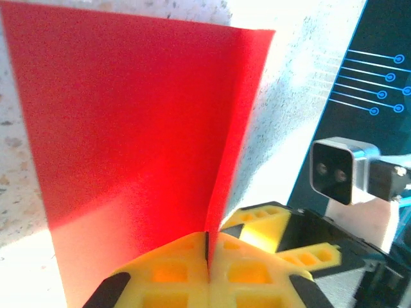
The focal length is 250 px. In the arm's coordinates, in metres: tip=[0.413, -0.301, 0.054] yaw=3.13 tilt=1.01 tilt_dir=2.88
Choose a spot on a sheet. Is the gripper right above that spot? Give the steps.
Sheet: pixel (128, 128)
Where the gripper would land: (135, 201)
Offset right in the picture ≈ 0.006 m (measured in the arm's xy plane; from this camera angle, the point appears left of the landing spot)
Offset up in the picture ≈ 0.036 m
Picture right, in the arm's axes = (cos(yaw), sin(yaw)) = (cos(3.13), sin(3.13)) = (-1.000, 0.012)
Picture up, in the arm's axes = (-sin(yaw), cos(yaw)) = (-0.012, -1.000)
Move = offset right × picture right + offset up × picture up = 0.006 × (-1.000, 0.012) + 0.036 × (-0.012, -1.000) = (-0.006, -0.036) m
Goal = tip + move = (0.413, -0.301) + (-0.006, -0.036) = (0.407, -0.337) m
Length of the move = √((-0.006)² + (-0.036)²) = 0.036 m
Lined up (within 0.02 m)? 0.036 ≥ 0.02, so no
